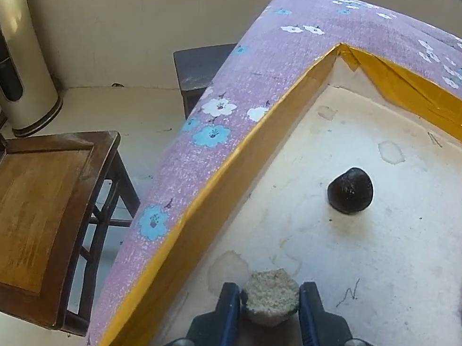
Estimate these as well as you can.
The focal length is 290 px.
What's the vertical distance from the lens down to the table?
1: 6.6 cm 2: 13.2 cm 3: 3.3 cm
2
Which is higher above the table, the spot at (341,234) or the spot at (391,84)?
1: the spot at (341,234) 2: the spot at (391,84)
2
